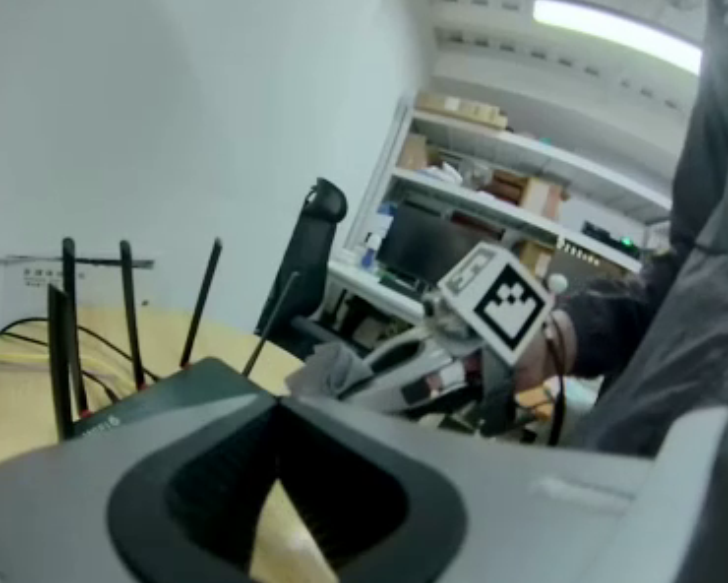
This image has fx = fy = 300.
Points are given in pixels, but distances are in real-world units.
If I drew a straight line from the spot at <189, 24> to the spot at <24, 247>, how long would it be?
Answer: 46.9 centimeters.
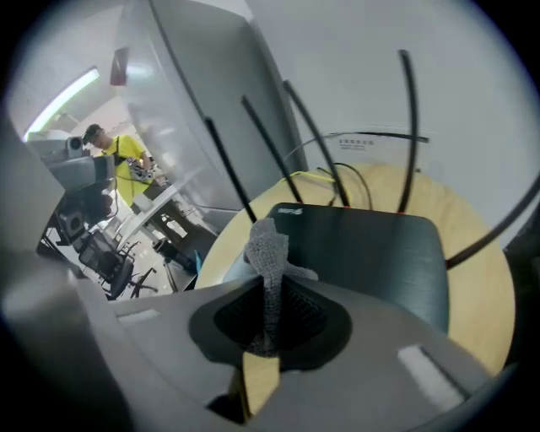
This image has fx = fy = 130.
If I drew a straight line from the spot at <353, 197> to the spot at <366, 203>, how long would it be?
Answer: 3.1 centimeters.
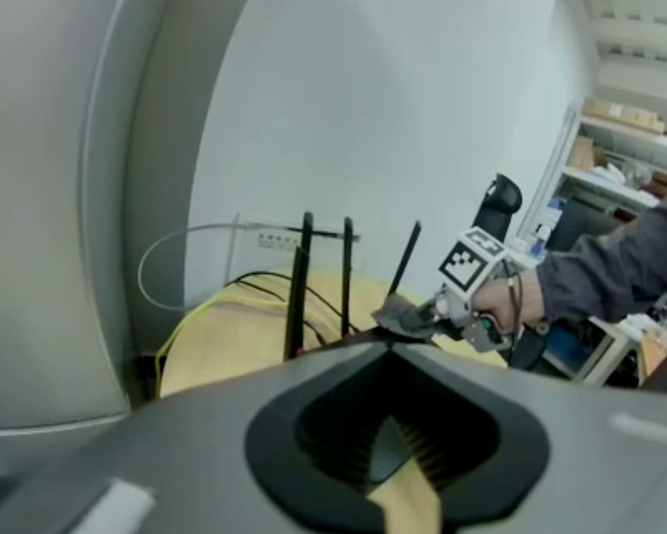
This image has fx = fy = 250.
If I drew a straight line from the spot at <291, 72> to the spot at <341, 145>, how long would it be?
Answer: 18.0 centimeters.
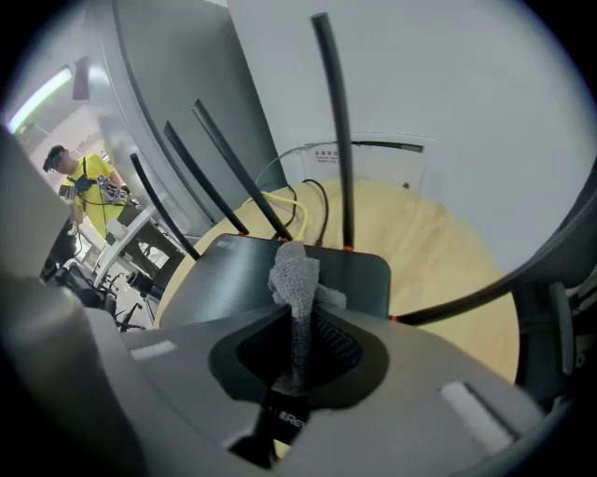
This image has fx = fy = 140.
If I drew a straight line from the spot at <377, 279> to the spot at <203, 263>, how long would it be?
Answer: 22.0 centimeters.
